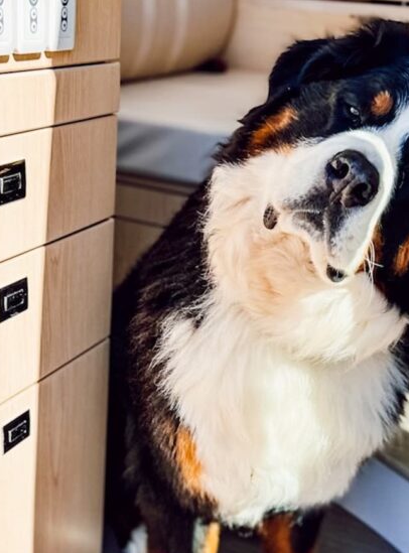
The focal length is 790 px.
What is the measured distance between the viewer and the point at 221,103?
6.30 feet

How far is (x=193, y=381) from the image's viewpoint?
1236 mm

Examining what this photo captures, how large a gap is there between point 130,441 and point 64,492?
149 mm

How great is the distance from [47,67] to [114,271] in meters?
0.71

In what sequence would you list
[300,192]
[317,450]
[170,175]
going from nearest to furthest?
[300,192] → [317,450] → [170,175]

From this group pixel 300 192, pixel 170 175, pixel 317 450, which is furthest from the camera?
pixel 170 175

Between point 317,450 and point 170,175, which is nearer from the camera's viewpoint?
point 317,450

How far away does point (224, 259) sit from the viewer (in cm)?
119

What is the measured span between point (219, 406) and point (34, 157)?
462 millimetres

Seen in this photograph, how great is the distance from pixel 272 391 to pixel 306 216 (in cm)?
30

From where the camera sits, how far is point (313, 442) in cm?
125

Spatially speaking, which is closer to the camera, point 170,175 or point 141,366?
point 141,366

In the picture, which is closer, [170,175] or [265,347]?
[265,347]

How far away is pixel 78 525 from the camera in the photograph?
4.78 feet

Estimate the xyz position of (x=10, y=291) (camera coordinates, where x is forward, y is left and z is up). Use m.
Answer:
(1.14, 0.28, -0.02)

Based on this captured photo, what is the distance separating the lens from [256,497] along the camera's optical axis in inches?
50.7

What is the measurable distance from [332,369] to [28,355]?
0.47 metres

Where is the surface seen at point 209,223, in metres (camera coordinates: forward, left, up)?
(1.22, -0.01, 0.08)

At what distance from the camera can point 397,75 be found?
113cm

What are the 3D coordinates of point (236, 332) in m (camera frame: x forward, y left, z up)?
(1.21, -0.05, -0.09)

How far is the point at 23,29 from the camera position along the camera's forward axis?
1.04m

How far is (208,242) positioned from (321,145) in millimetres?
244

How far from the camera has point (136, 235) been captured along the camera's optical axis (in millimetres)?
1743
